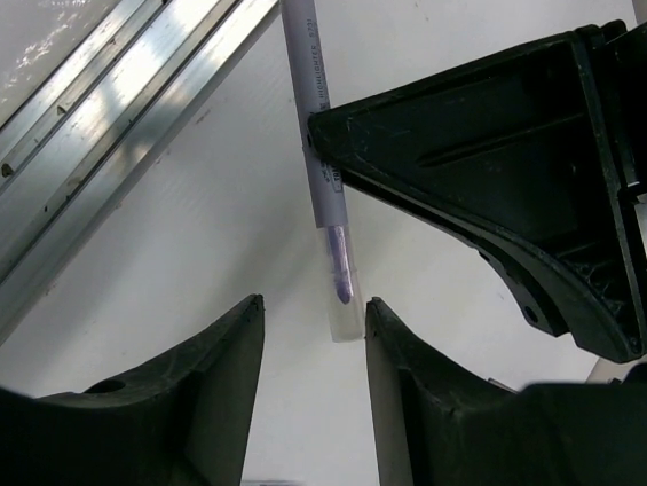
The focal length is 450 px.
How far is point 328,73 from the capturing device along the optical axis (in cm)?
32.3

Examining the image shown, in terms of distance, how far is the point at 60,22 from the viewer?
8.99 inches

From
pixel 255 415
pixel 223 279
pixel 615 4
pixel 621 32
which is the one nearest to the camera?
pixel 621 32

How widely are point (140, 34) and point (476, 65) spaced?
0.210m

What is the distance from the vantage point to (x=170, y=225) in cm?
28.6

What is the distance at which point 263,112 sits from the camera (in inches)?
11.95

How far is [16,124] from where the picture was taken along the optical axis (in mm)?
239

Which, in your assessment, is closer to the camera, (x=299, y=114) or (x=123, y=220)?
(x=299, y=114)

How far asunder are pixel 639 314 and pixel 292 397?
0.290 m

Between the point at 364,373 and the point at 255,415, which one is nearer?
the point at 255,415

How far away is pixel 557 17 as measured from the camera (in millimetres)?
451

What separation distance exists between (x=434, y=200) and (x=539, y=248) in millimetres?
35

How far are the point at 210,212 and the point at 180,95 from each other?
7.5cm

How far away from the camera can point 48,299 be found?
0.846ft

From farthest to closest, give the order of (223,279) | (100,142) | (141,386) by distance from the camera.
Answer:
(223,279) > (100,142) > (141,386)

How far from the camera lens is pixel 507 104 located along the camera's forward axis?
13.4 cm

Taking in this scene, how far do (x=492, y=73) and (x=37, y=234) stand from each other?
0.248m

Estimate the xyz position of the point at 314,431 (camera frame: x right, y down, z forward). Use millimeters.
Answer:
(-8, 166, 393)

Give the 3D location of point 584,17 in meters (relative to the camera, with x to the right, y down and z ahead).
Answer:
(0.281, -0.242, 0.476)

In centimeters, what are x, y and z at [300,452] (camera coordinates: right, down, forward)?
(-2.0, 18.3, 39.0)

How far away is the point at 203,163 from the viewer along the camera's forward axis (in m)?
0.289

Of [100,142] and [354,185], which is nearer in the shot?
[354,185]

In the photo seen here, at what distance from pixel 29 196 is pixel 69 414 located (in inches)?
9.83
